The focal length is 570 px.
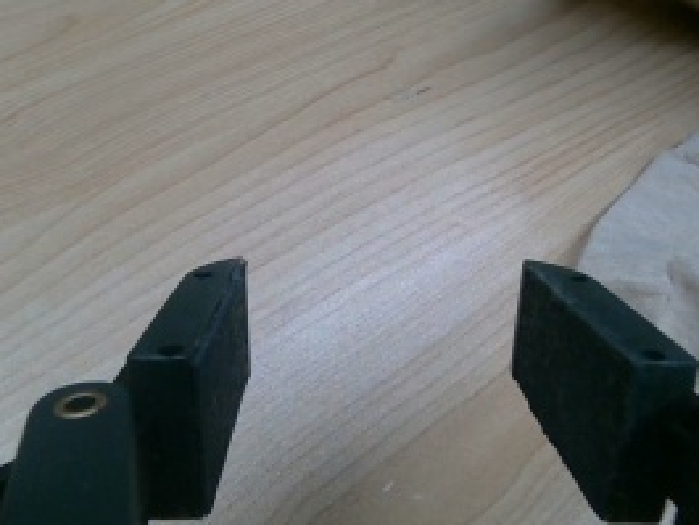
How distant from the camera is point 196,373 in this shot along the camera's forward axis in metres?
0.070

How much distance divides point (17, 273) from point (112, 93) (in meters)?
0.080

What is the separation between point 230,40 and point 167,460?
194mm

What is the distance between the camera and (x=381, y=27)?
0.241 m

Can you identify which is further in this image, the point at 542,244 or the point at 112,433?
the point at 542,244

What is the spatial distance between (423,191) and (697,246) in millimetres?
87

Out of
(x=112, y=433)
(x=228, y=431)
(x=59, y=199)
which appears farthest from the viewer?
(x=59, y=199)

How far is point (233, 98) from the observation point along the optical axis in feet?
0.682

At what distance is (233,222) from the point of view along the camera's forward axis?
17.5 centimetres

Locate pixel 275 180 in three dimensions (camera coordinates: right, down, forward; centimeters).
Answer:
(-2.4, -2.7, 18.6)

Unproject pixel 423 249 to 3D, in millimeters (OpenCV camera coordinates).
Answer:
(22, -4, 175)

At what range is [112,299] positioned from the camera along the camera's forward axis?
6.15 inches

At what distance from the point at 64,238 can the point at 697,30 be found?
27.0 centimetres

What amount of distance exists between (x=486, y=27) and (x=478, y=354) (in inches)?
6.12

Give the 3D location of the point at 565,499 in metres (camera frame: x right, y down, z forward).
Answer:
(0.051, 0.056, 0.135)

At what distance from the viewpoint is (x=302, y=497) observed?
130 mm

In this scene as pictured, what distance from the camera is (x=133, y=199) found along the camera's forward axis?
0.582 ft

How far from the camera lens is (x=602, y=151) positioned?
206mm

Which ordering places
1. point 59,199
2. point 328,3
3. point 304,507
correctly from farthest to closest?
point 328,3 → point 59,199 → point 304,507

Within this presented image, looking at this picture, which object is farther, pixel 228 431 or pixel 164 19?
pixel 164 19

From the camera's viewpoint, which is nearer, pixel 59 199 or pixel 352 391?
pixel 352 391

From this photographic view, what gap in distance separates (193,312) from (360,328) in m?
0.081

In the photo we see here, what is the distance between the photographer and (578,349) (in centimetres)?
8.2
